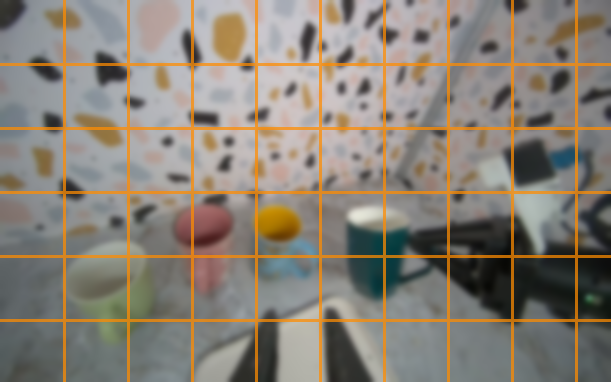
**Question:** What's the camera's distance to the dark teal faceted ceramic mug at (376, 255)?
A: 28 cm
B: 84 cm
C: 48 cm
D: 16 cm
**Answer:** A: 28 cm

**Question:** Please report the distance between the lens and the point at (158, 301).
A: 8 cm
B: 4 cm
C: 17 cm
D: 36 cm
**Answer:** D: 36 cm

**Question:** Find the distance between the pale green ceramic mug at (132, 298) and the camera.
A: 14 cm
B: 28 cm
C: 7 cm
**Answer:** B: 28 cm

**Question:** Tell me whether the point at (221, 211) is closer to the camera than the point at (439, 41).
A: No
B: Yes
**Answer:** B: Yes

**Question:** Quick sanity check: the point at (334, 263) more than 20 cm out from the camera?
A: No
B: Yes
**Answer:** B: Yes

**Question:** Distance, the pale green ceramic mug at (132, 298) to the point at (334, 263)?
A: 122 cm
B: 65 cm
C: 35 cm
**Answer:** C: 35 cm

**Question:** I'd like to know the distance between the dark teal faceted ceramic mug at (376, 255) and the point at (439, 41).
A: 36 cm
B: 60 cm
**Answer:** B: 60 cm

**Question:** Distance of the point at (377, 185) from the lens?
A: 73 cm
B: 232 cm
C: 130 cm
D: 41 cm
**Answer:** A: 73 cm

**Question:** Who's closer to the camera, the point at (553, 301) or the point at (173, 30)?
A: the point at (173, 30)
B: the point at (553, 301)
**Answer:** B: the point at (553, 301)

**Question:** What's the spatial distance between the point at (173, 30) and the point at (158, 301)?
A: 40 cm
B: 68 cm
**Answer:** A: 40 cm

